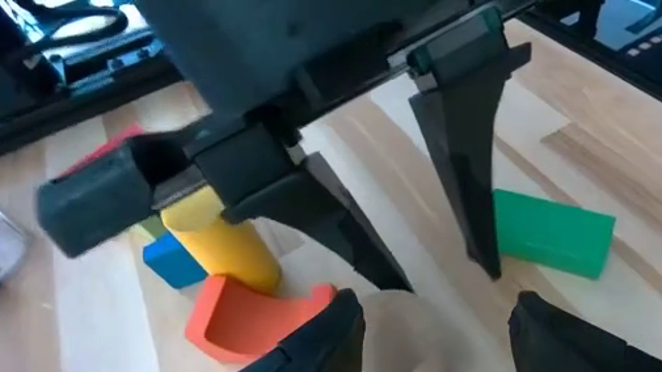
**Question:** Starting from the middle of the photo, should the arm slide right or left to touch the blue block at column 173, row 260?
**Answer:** left

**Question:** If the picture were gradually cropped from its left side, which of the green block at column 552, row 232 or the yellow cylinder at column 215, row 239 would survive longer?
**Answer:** the green block

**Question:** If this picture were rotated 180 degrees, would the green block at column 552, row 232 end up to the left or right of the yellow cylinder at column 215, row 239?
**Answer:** left

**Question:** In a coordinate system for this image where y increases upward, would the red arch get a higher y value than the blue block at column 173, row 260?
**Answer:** no

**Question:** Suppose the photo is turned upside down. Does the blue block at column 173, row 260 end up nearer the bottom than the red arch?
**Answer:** yes

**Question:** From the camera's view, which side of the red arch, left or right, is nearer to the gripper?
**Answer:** right

